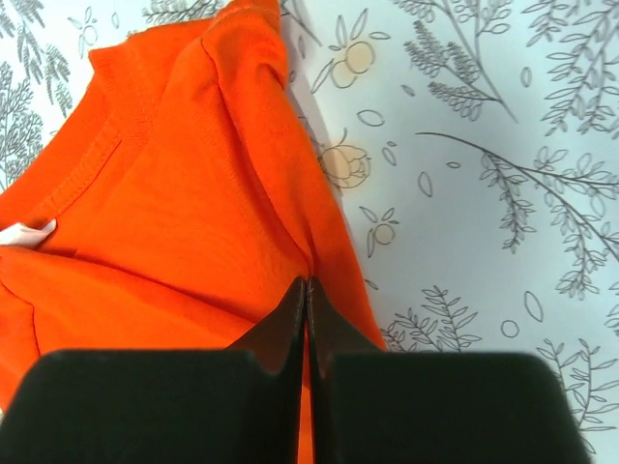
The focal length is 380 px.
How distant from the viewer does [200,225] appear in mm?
158

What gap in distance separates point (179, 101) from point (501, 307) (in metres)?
0.14

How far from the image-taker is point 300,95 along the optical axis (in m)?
0.14

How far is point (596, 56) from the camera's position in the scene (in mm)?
111

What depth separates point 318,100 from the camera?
14.1cm

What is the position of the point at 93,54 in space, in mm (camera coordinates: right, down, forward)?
(-89, -75, 155)

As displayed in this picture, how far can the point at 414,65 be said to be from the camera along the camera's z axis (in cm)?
12.8

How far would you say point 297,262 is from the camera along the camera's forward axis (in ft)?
0.48

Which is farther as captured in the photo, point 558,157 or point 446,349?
point 446,349

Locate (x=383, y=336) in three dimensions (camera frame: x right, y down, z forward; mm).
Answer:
(29, 40, 150)

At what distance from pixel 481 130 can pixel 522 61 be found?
2.3cm

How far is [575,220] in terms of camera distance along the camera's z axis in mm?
121

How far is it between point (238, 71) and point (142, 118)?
5.3cm

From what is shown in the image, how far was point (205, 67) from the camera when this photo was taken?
132 millimetres

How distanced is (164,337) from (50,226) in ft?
0.29

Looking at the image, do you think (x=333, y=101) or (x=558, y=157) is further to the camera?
(x=333, y=101)

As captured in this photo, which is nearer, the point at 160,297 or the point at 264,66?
the point at 264,66
